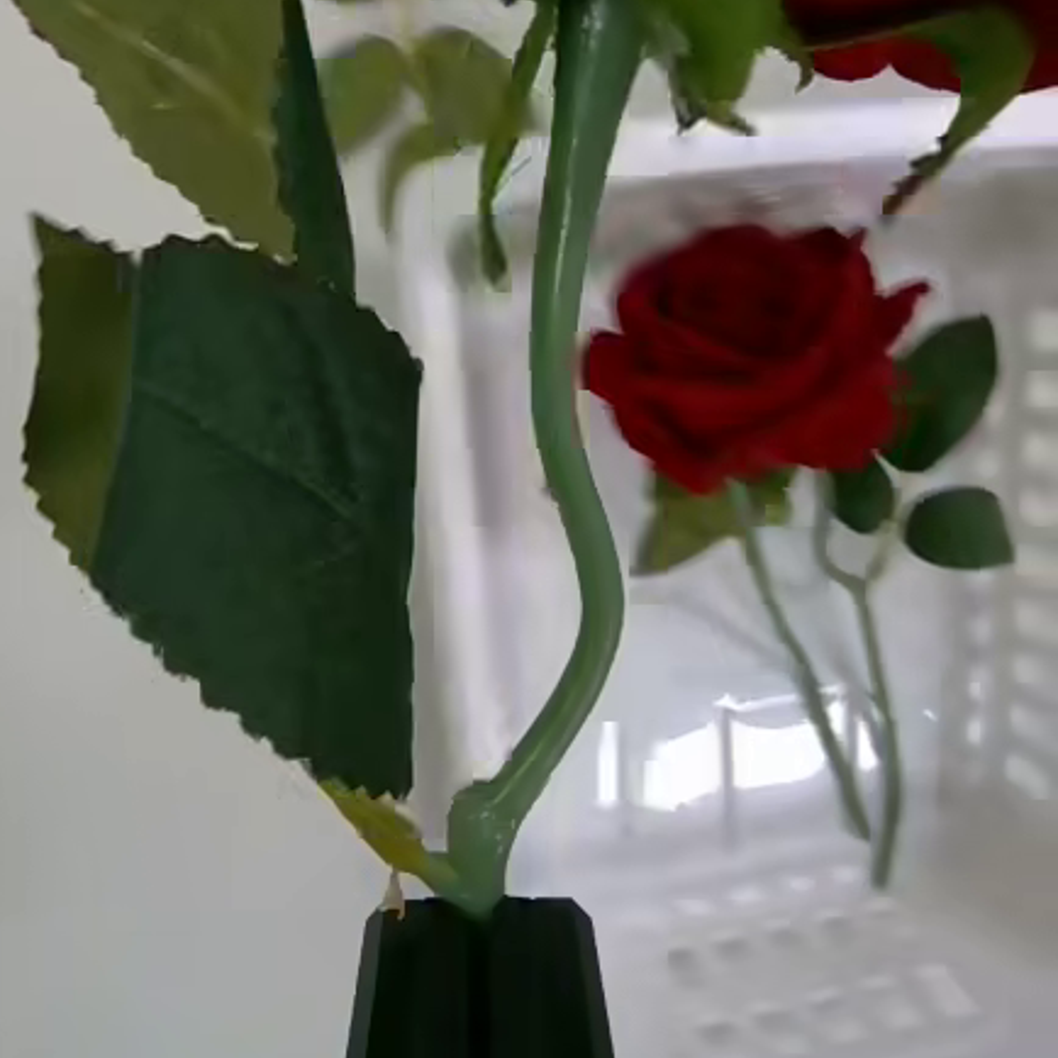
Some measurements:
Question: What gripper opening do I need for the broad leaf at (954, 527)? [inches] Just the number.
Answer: 1.8

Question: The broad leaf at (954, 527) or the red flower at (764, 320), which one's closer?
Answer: red flower

